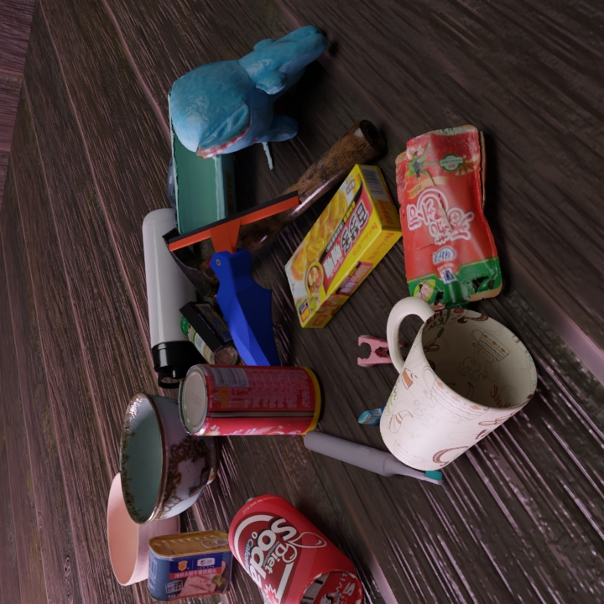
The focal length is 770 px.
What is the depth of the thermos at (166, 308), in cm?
105.1
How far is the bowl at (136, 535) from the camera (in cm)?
106.0
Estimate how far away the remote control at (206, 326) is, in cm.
83.0
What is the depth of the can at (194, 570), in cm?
88.2
